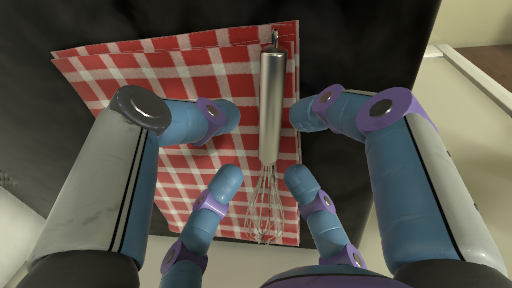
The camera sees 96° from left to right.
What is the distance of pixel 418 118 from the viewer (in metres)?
0.075

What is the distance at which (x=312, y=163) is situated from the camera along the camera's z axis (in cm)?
26.8

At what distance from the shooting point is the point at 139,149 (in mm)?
73

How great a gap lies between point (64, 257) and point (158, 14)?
190mm

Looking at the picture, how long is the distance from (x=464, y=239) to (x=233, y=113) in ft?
0.389

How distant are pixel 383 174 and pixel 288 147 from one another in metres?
0.179

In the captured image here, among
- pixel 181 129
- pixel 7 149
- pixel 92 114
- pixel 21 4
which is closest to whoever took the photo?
pixel 181 129

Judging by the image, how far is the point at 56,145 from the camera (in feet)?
1.044

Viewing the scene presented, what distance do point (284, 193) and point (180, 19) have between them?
8.79 inches

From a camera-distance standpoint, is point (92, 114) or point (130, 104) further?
point (92, 114)

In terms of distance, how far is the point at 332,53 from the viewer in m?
0.184

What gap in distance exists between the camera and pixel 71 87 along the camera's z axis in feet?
0.810

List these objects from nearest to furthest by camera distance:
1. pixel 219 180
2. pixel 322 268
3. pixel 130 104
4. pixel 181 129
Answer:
pixel 322 268
pixel 130 104
pixel 181 129
pixel 219 180

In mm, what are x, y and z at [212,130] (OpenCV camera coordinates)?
(-23, -7, 125)

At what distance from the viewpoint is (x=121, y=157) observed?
0.067 meters

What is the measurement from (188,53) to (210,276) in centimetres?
36.1

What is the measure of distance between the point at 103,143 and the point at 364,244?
440 mm

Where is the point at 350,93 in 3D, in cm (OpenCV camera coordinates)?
(4.5, -2.4, 11.1)

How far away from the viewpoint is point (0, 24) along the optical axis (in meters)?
0.211

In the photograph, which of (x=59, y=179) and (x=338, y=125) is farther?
(x=59, y=179)

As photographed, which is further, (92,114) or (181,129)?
(92,114)

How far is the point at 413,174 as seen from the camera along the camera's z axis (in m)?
0.062

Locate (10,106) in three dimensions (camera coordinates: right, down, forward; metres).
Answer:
(-0.295, -0.045, 0.280)
